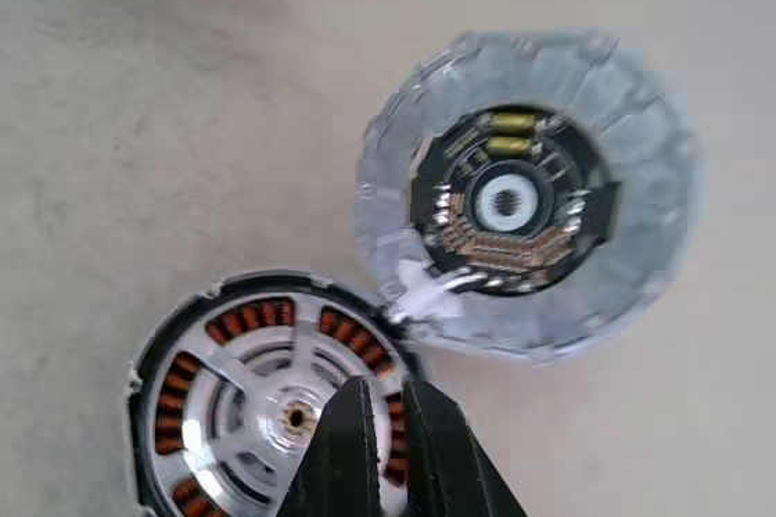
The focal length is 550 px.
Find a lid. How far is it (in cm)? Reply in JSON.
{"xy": [525, 211], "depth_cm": 12.5}
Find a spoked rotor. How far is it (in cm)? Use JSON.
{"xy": [254, 397], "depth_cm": 12.5}
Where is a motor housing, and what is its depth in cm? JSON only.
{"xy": [147, 447], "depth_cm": 11.7}
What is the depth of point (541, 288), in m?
0.12
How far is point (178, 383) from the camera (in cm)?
12.2
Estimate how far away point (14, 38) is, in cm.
19.4
